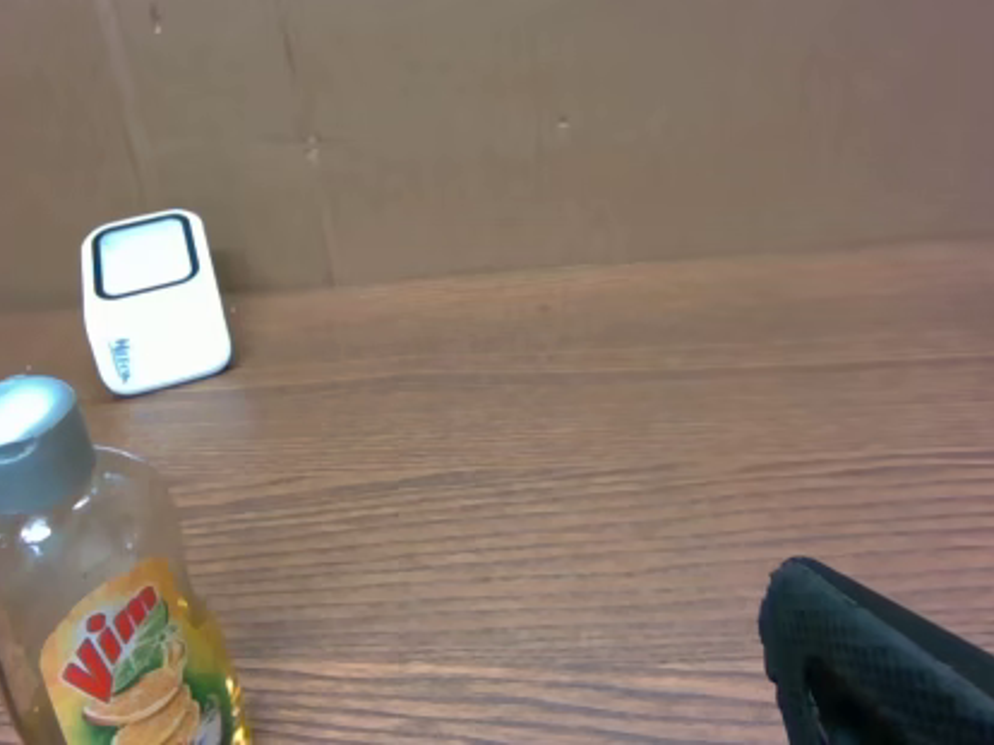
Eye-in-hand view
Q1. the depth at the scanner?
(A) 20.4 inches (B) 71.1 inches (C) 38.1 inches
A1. (A)

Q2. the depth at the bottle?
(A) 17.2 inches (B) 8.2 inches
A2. (B)

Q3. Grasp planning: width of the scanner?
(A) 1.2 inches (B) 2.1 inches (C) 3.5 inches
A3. (C)

